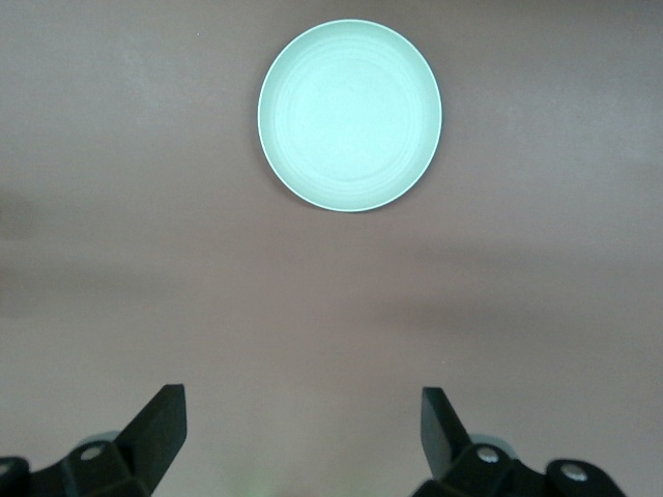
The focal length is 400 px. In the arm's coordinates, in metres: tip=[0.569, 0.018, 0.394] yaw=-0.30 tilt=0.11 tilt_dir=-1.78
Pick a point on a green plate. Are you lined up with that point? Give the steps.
Green plate: pixel (350, 103)
Spot straight below the gripper: (320, 230)
Error right in the image ~ 0.042 m
Error up in the image ~ 0.164 m
Image right, in the arm's axes = (cos(yaw), sin(yaw)) = (cos(-0.30), sin(-0.30)) = (0.955, -0.296)
Image up, in the arm's axes = (-sin(yaw), cos(yaw)) = (0.296, 0.955)
Move = error right * image right + error up * image up = 0.042 * (0.955, -0.296) + 0.164 * (0.296, 0.955) = (0.089, 0.144) m
New position = tip + move = (0.569, 0.018) + (0.089, 0.144) = (0.658, 0.162) m
Length of the move = sqrt(0.089**2 + 0.144**2) = 0.169 m
Lined up (within 0.02 m)? 0.169 >= 0.02, so no
